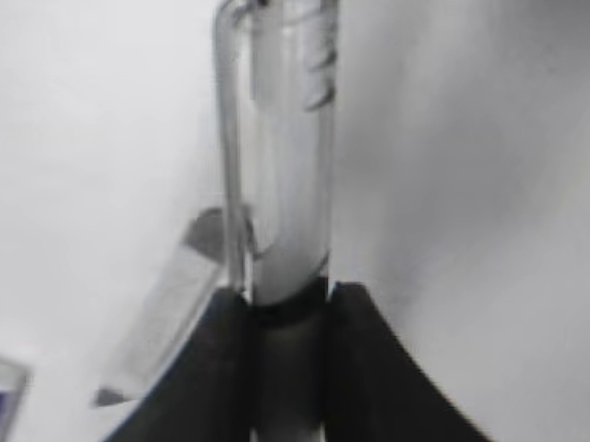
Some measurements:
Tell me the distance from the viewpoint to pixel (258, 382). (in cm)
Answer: Approximately 11.0 cm.
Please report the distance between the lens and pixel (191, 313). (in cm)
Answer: Pixel (191, 313) sits about 18.6 cm away.
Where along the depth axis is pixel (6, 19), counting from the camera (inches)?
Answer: Around 6.7 in.
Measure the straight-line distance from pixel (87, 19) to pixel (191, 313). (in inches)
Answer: Somewhere around 2.9 in.
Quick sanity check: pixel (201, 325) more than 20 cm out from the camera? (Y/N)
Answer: N
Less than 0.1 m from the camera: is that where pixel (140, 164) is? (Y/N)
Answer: N
